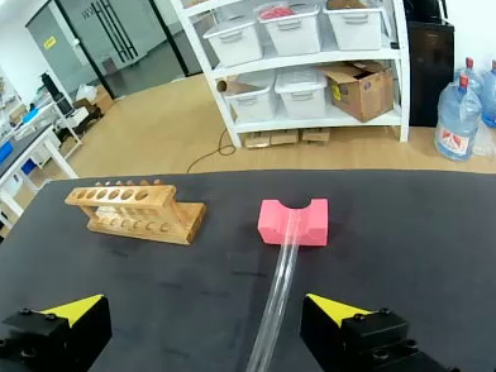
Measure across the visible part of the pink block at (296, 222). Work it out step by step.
Actual size ≈ 8.0 cm
Endpoints: (258, 222), (327, 222)
Size in pixels = 327 − 258 = 69 px
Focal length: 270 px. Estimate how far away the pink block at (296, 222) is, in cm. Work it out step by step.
Depth = focal length × actual size ÷ size in pixels = 270 × 8.0 ÷ 69 = 31.3 cm
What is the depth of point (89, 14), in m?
2.881
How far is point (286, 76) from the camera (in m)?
1.467
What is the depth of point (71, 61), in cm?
366.7
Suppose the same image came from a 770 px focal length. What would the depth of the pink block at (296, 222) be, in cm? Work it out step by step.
Depth = focal length × actual size ÷ size in pixels = 770 × 8.0 ÷ 69 = 89.3 cm
